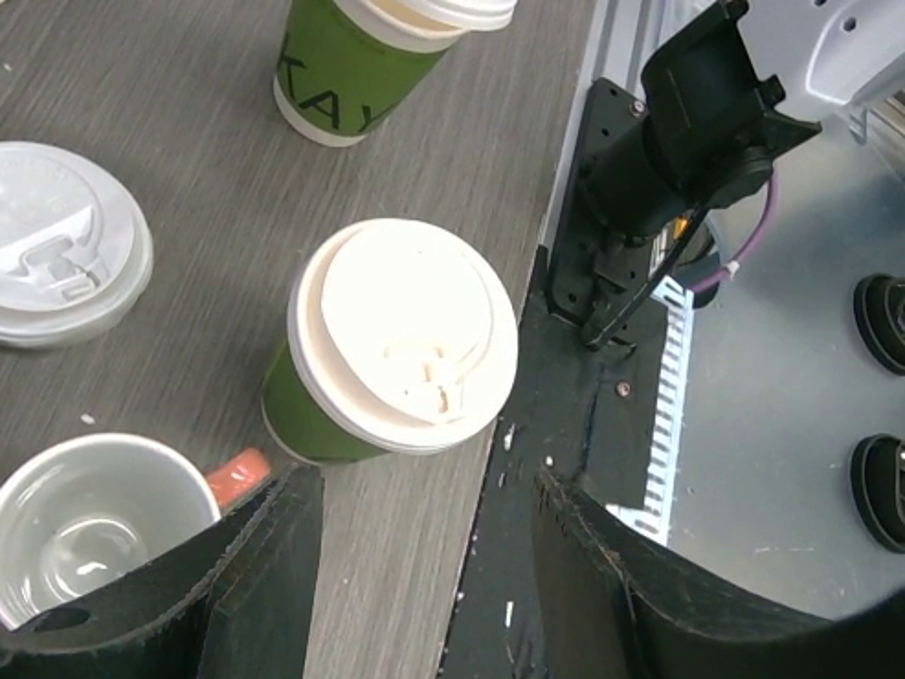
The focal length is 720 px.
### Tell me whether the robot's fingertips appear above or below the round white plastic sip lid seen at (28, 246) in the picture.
Below.

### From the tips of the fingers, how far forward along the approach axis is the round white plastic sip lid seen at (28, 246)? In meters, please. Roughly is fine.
0.15 meters.

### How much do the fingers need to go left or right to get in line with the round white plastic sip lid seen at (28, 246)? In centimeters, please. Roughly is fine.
Left: 16 centimeters.

